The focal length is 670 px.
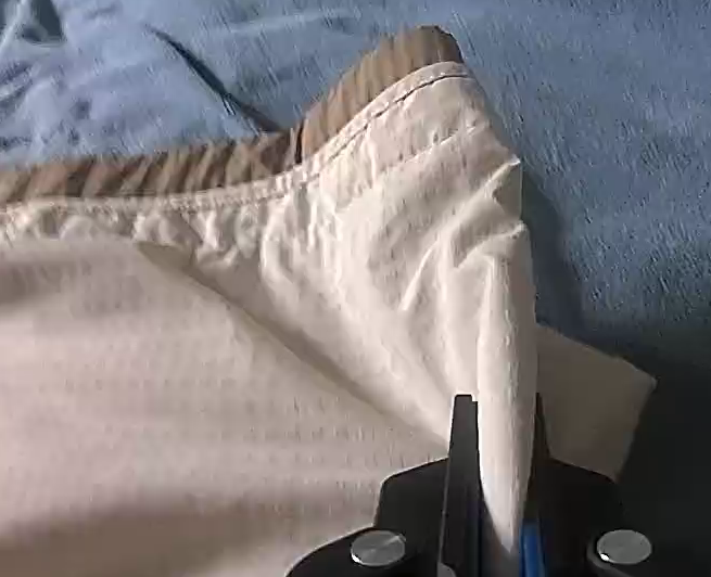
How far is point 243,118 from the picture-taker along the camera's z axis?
0.358 m

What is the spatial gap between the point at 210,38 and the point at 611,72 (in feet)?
0.858

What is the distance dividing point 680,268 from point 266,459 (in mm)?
155

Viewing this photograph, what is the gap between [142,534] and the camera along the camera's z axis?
173 millimetres

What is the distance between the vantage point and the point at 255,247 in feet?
0.660

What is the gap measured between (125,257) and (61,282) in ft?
0.095

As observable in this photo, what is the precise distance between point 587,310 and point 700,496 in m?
0.080

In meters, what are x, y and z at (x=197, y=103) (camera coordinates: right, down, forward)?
(-0.097, -0.106, 0.379)

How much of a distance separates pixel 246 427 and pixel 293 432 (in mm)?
14

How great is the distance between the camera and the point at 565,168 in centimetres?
26.9

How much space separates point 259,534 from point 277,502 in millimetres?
10

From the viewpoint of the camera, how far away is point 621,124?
0.271 meters

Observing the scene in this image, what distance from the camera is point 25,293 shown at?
0.734ft

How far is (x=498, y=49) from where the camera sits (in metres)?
0.326

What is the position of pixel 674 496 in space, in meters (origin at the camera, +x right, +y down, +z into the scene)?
(0.088, 0.061, 0.169)

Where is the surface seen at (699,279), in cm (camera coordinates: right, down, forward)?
(11.9, -0.2, 21.2)

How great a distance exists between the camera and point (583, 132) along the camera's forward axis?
0.909 ft

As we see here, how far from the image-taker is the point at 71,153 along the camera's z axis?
0.399 meters
